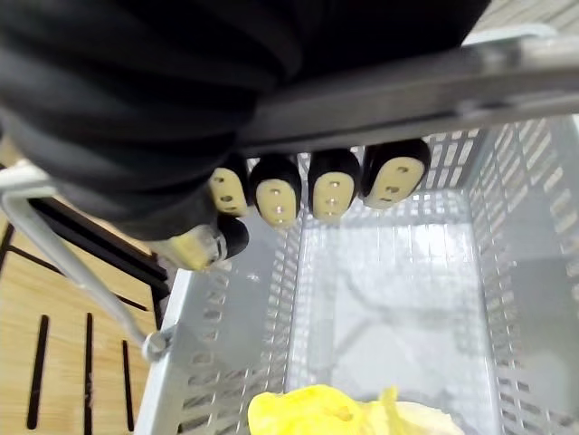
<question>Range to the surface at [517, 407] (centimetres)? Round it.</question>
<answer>22 centimetres.</answer>
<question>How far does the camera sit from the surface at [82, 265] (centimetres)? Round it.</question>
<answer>14 centimetres.</answer>
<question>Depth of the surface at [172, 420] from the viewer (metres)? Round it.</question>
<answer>0.18 metres.</answer>
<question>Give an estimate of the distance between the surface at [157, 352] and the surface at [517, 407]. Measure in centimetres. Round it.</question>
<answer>28 centimetres.</answer>
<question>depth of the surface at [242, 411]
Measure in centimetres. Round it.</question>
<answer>25 centimetres.</answer>
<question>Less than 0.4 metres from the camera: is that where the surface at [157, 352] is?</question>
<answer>Yes.</answer>
